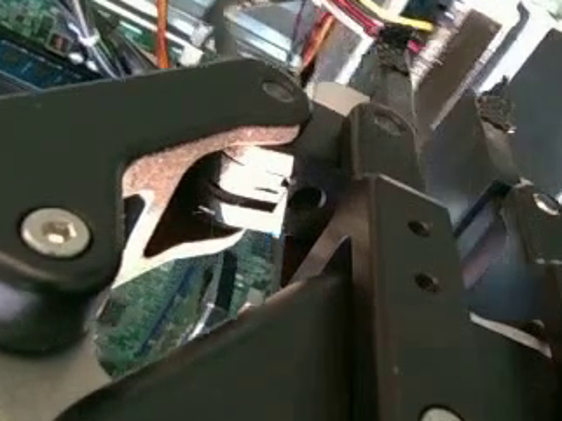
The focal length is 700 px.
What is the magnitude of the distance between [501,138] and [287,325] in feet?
0.251

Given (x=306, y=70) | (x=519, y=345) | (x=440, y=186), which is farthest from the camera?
(x=306, y=70)

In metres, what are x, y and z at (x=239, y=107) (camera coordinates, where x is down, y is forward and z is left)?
(-0.015, 0.103, 0.006)

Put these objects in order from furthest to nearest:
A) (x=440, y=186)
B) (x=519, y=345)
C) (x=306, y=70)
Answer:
(x=306, y=70) → (x=440, y=186) → (x=519, y=345)

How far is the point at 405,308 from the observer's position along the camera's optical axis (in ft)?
0.251

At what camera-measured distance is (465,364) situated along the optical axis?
0.073 m

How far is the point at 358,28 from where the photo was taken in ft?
0.660

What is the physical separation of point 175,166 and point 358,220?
2.5 cm

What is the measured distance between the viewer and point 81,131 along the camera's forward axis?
85mm

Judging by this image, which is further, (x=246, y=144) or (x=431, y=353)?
(x=246, y=144)

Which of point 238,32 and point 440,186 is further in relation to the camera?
point 238,32

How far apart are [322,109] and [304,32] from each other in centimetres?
23.2

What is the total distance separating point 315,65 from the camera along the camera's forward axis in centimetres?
27.8

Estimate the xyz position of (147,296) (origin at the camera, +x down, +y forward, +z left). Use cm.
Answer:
(5.2, 45.3, 8.2)

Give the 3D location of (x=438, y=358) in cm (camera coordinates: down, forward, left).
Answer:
(1.5, 7.2, -1.6)

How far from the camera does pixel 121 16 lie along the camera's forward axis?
0.358m

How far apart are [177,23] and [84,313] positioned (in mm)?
311

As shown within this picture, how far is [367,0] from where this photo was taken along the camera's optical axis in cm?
19.7

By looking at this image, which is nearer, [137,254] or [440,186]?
[137,254]

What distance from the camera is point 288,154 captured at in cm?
11.0

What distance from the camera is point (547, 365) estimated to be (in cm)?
8.7

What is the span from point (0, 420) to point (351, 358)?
34 mm
